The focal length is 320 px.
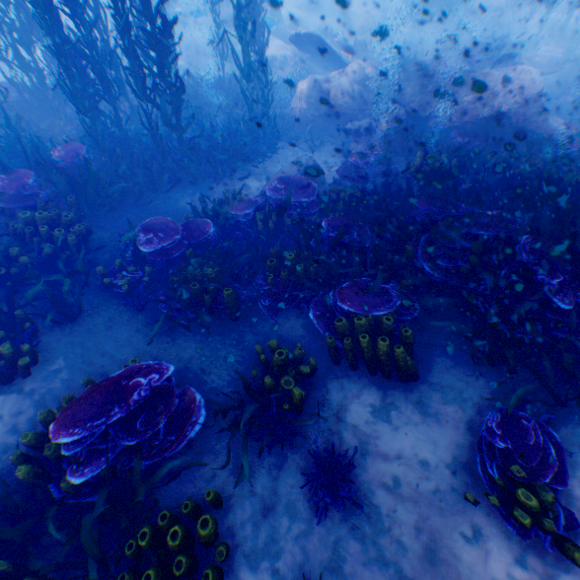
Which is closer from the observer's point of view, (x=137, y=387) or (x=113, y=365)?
(x=137, y=387)

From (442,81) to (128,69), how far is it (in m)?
9.89

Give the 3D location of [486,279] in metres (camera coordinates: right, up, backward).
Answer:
(2.73, 0.14, -4.32)

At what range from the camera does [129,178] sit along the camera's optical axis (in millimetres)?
8139

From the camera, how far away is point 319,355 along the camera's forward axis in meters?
4.78

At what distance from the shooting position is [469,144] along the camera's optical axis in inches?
353

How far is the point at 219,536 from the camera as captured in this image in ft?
10.6

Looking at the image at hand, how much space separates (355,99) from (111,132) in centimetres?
796

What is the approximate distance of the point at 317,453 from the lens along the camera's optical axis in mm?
3718

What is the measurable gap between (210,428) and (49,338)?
3.24m

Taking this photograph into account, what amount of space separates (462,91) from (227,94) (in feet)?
27.4

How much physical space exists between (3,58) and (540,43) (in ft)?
78.8

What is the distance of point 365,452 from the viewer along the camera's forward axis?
12.2 ft

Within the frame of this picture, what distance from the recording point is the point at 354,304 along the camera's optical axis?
15.0ft

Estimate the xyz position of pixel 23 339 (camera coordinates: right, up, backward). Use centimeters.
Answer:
(-407, -76, -491)

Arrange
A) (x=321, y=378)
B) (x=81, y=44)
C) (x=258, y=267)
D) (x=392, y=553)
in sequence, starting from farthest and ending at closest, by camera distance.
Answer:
1. (x=81, y=44)
2. (x=258, y=267)
3. (x=321, y=378)
4. (x=392, y=553)

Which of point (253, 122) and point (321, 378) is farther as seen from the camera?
point (253, 122)

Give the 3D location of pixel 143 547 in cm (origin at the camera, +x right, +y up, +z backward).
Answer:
(-137, -242, -302)

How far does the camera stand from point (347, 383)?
4369 mm

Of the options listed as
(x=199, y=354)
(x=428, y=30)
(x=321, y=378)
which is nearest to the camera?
(x=321, y=378)

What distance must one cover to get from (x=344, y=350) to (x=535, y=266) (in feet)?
7.96

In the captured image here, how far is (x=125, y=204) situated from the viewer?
800cm

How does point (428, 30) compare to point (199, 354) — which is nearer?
point (199, 354)
